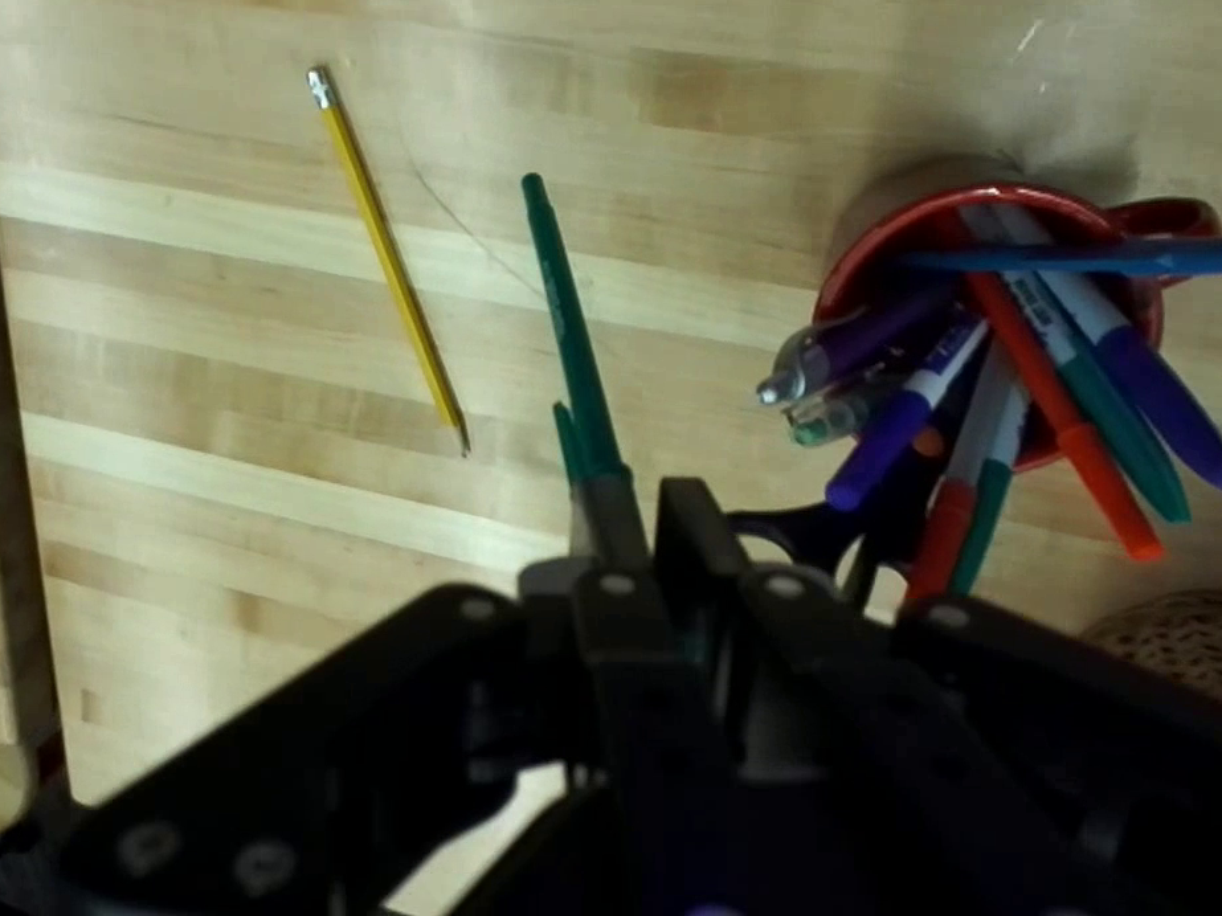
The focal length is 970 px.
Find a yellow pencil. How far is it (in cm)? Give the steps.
Position in the image: (329, 103)
Endpoints: (314, 67), (466, 453)
Size in pixels = sqrt((466 - 314)^2 + (453 - 67)^2) = 415 px
Physical size ≈ 17.6 cm
Depth = focal length * physical size / size in pixels = 970 * 17.6 / 415 = 41.1 cm
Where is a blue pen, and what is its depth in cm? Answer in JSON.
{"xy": [899, 421], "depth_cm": 27.4}
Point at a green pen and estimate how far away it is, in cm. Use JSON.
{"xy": [1140, 454], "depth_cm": 25.6}
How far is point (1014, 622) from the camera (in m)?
0.119
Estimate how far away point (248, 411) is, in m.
0.476
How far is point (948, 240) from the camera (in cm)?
30.4
